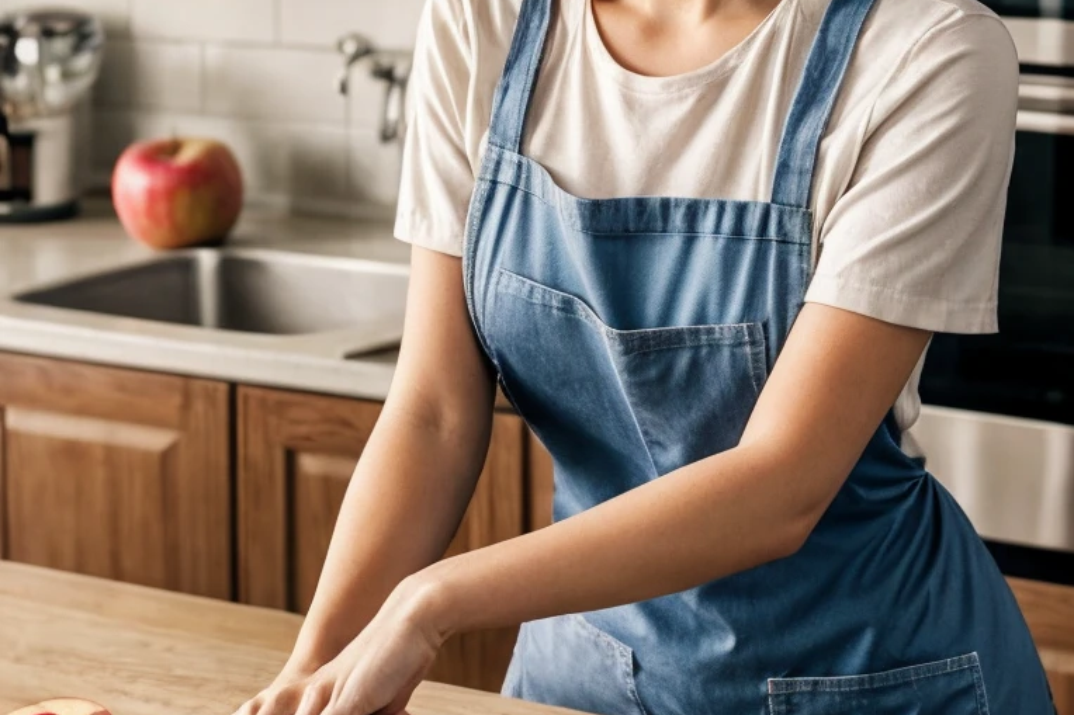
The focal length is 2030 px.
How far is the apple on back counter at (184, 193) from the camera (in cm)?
301.8
